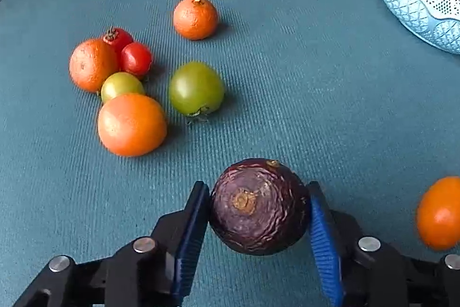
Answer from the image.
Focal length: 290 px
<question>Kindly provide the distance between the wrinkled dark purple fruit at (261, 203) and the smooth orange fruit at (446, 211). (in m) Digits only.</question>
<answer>0.101</answer>
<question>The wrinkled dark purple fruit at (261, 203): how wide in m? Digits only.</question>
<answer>0.038</answer>
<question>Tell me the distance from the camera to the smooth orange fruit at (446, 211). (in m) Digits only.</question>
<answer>0.123</answer>
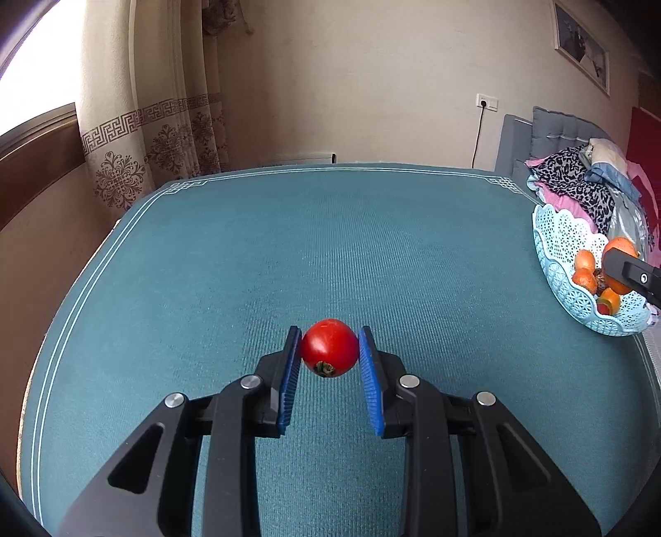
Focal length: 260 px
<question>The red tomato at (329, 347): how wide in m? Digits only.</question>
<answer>0.027</answer>
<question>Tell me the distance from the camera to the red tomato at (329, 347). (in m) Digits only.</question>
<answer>0.112</answer>
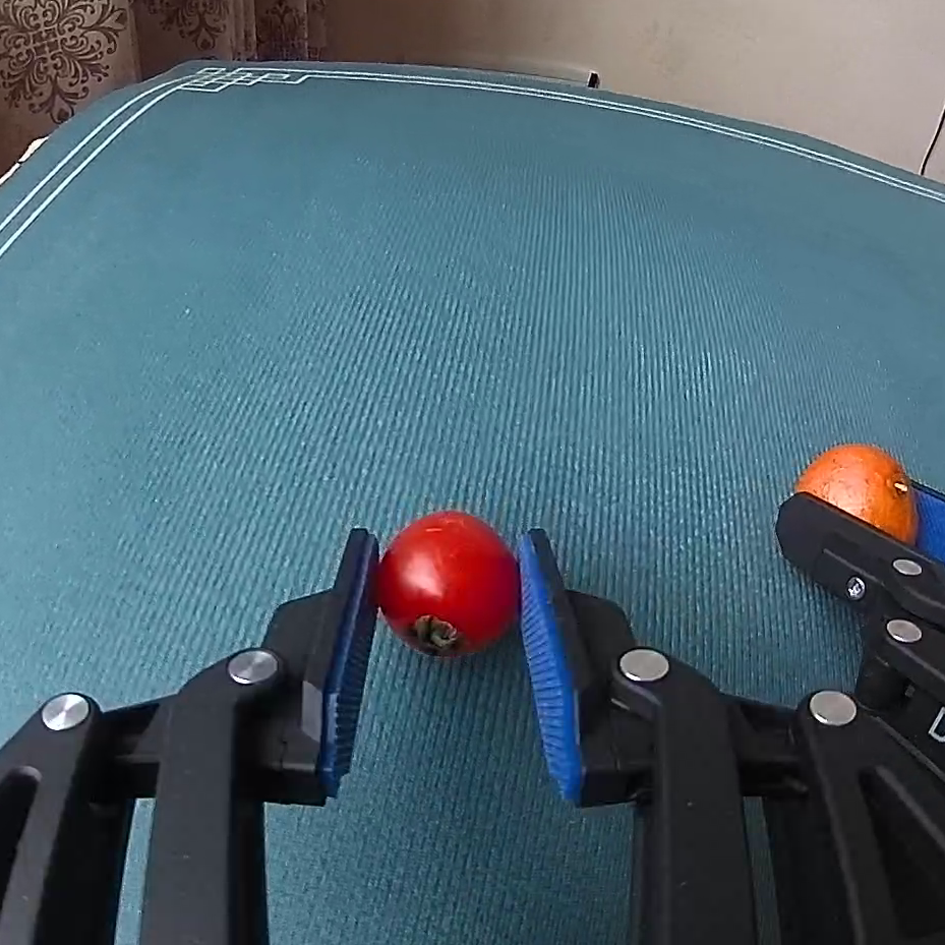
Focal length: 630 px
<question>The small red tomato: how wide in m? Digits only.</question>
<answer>0.028</answer>
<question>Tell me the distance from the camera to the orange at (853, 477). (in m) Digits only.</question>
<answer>0.139</answer>
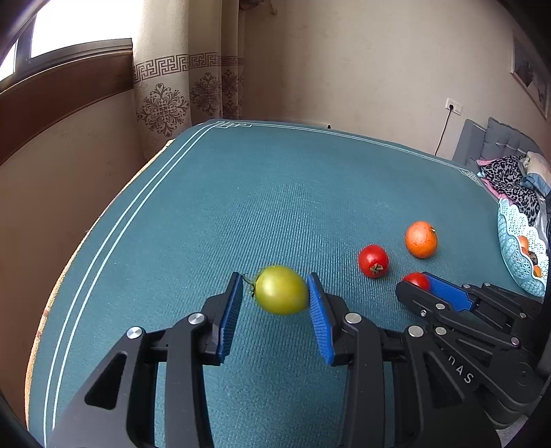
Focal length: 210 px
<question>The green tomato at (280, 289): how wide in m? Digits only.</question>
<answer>0.029</answer>
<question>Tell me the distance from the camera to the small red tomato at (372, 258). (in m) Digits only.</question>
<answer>0.164</answer>
